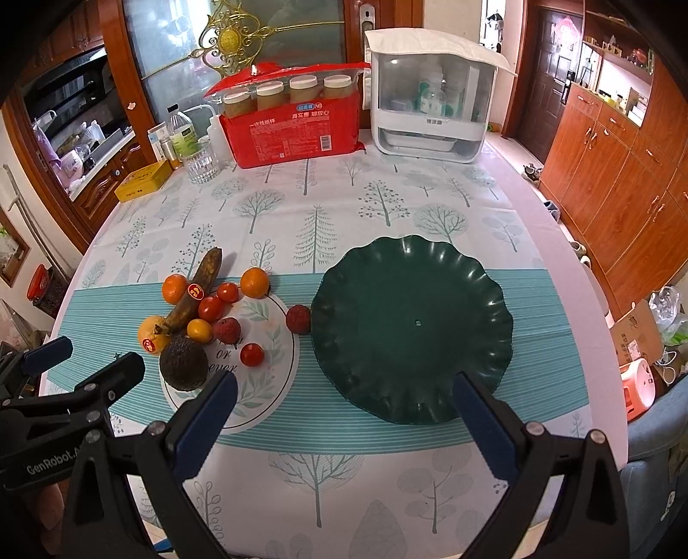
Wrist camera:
Locate a dark avocado with one point.
Answer: (183, 363)
Measure the spot at pixel (494, 349) to the empty dark green scalloped plate located at (412, 329), straight line.
Answer: Estimated: 10.3 centimeters.
Camera-to-browned banana range?
Answer: Its depth is about 31.7 centimeters.
